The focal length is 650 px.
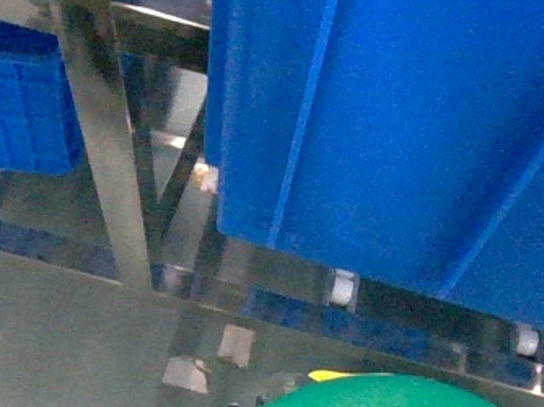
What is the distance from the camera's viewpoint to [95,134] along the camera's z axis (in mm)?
478

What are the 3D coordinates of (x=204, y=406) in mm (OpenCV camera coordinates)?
(-98, 292, 915)

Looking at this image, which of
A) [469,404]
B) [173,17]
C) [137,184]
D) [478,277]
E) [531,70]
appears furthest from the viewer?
[137,184]

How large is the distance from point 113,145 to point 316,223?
0.929ft

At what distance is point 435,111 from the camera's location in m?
0.189

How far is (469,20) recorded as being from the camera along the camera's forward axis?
0.540ft

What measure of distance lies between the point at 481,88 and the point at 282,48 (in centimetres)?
5.5

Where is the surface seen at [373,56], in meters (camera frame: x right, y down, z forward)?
(0.027, -0.039, 0.179)

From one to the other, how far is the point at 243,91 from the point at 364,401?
0.504 ft

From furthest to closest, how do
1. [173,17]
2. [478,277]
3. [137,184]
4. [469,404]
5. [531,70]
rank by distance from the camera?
[137,184]
[173,17]
[478,277]
[531,70]
[469,404]

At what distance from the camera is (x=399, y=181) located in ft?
0.699

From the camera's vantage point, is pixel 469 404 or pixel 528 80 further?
pixel 528 80

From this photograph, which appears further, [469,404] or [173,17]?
[173,17]

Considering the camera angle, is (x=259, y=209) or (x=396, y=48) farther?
(x=259, y=209)

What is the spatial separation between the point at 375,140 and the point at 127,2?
216mm

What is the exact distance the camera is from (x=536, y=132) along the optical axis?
0.186 metres

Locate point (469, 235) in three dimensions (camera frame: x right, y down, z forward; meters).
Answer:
(0.067, 0.011, 0.221)

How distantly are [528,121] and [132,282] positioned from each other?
588 millimetres

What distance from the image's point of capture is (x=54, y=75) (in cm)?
68.8

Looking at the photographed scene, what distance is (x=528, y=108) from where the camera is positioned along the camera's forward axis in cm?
18.0

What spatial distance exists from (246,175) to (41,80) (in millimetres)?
526

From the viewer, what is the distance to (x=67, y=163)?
78.4cm

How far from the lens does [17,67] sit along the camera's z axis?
26.70 inches
